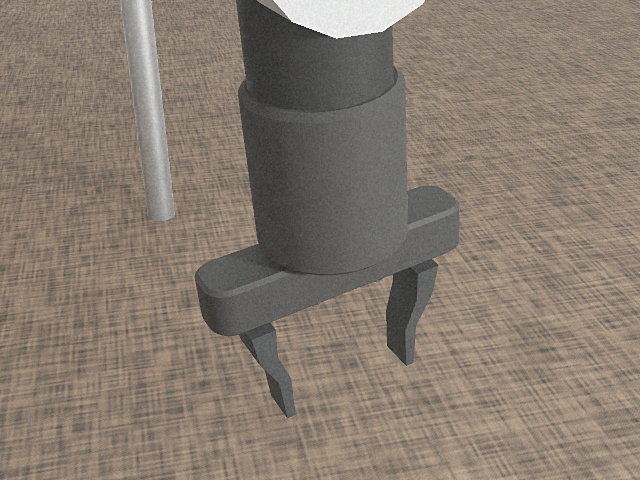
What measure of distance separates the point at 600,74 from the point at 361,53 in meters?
1.048

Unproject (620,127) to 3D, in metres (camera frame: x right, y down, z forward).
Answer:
(0.381, -0.143, 1.081)

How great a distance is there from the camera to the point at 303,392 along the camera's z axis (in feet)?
2.054

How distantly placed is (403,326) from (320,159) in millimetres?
138

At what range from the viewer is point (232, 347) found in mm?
678

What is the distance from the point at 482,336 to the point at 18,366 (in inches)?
14.38

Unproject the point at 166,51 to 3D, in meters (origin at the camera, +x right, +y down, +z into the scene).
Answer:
(-0.257, -0.315, 1.427)

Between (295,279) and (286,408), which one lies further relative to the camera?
(286,408)

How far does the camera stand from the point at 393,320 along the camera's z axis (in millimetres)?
451

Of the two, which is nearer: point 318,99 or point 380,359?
point 318,99

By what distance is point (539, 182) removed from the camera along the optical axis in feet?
3.085

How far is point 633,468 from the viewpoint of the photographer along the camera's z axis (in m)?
0.551

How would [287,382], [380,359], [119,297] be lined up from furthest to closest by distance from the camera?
[119,297], [380,359], [287,382]

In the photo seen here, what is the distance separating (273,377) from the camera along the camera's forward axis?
0.410 m

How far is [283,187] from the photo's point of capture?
1.147ft

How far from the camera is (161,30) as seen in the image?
1549mm

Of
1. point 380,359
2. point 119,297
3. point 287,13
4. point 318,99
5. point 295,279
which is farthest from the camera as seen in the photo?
point 119,297

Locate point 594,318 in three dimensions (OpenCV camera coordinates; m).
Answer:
(0.226, 0.065, 0.704)

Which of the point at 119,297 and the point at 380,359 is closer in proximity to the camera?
the point at 380,359

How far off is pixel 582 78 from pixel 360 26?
1.043m

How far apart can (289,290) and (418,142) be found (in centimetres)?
69.6

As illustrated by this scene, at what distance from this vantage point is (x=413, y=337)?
1.467 feet

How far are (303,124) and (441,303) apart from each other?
42.6 cm
